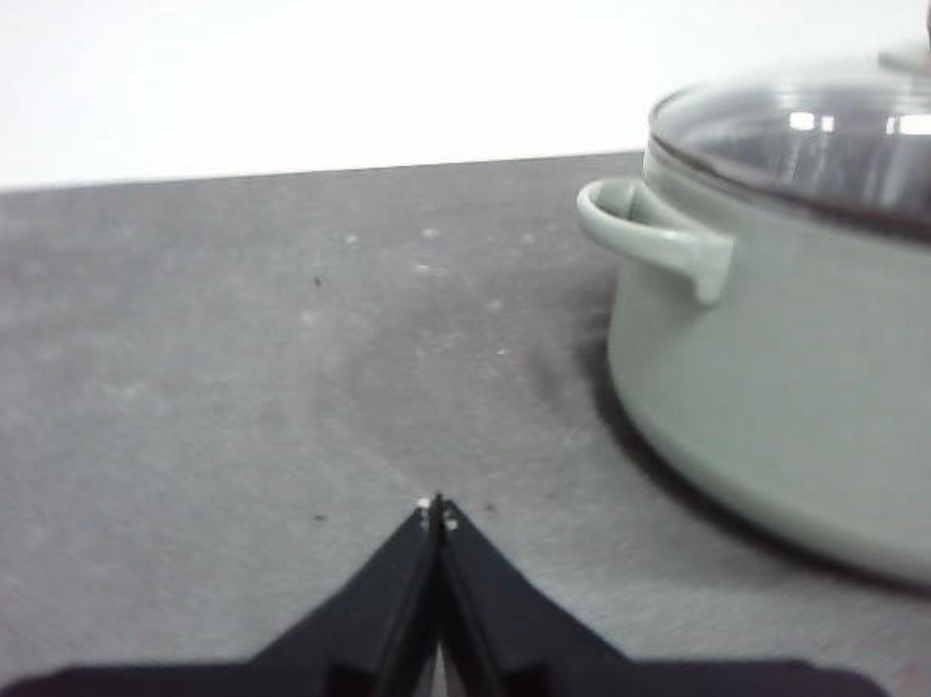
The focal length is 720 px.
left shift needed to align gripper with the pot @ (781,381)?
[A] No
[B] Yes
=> A
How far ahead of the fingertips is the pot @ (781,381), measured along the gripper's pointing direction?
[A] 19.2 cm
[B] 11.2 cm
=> B
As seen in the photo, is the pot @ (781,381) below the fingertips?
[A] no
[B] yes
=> A
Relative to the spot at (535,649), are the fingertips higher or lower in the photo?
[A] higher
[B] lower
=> A
